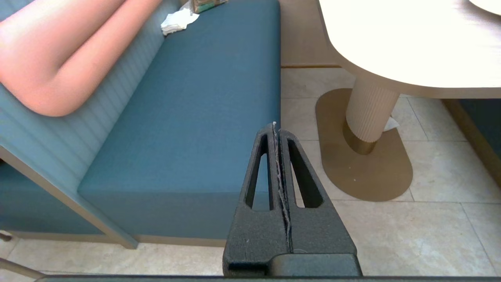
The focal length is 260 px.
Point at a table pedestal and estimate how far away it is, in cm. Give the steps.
Pixel: (368, 167)
Edges: (353, 88), (373, 200)
Apparent size = √((373 − 353)² + (200 − 88)²) = 114 px
Actual size ≈ 48.2 cm
Distance from the camera = focal length × actual size / apparent size = 260 × 48.2 / 114 = 109.9 cm
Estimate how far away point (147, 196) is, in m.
0.598
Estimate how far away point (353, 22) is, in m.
0.496
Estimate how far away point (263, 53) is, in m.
0.944
